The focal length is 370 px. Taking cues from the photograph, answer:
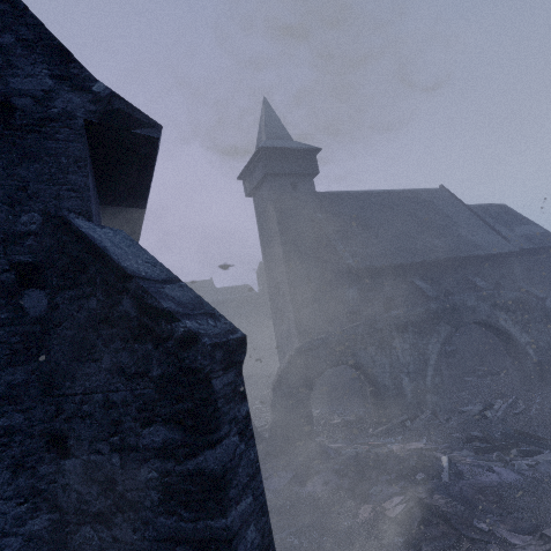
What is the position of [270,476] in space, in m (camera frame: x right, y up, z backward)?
(-0.16, -6.30, -11.86)

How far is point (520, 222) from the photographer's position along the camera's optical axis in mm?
29171

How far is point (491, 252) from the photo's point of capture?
23832 millimetres

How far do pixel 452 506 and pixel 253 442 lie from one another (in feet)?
23.4

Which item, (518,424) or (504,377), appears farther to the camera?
(504,377)

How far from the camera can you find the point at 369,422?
15.2 metres

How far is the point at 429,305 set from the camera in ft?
54.3

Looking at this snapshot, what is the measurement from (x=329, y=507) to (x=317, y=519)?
473 mm

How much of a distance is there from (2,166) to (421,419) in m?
15.7

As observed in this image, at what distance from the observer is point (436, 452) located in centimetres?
1153

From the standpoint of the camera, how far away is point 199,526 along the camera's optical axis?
251 centimetres

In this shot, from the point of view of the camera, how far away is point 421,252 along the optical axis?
2245 centimetres

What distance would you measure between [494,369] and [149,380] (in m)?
23.8

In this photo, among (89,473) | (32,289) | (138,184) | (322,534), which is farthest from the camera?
(322,534)

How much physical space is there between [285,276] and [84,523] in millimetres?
18897

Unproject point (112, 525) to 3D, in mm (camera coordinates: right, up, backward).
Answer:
(-1187, -1809, -2724)

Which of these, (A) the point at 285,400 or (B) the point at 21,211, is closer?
(B) the point at 21,211

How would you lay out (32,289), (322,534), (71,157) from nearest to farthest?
1. (32,289)
2. (71,157)
3. (322,534)

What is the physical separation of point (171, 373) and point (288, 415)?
12.1 m

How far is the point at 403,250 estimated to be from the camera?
22260mm

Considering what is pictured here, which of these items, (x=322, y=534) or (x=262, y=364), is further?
(x=262, y=364)

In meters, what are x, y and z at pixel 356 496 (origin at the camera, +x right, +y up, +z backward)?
(2.10, -5.73, -9.89)

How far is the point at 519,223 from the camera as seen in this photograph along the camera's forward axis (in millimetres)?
28966
